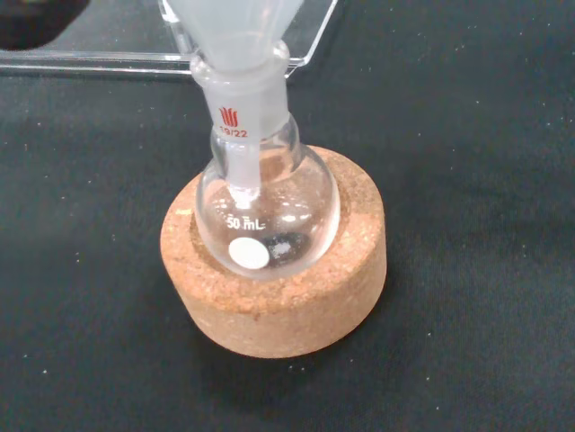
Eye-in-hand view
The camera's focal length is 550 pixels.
distance camera the round-bottom flask at (x=266, y=213)
Use cm. Answer: Around 16.5 cm
distance camera pixel (x=520, y=380)
Use cm. Answer: Around 16.9 cm
distance camera pixel (x=30, y=63)
Use cm. Answer: Around 34.7 cm
distance camera pixel (x=533, y=322)
Use cm. Answer: Around 18.1 cm
